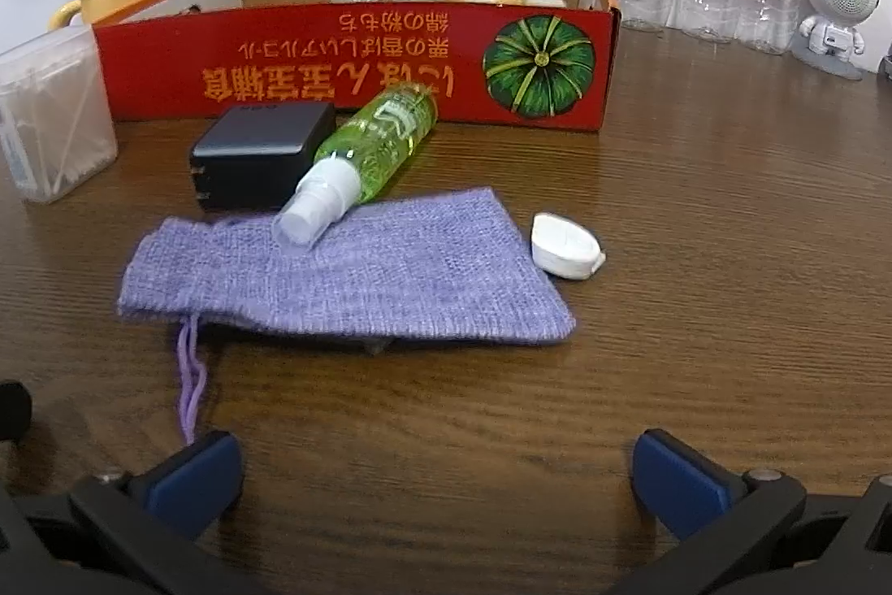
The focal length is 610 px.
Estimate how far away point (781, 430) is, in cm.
15.8
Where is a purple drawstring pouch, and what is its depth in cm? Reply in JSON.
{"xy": [350, 278], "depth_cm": 19.1}
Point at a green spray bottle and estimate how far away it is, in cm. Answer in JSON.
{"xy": [374, 148], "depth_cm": 24.3}
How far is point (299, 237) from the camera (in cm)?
21.2
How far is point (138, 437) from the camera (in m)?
0.157
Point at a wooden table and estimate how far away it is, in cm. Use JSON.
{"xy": [764, 278], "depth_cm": 21.8}
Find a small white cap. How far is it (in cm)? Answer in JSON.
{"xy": [565, 247], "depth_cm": 21.0}
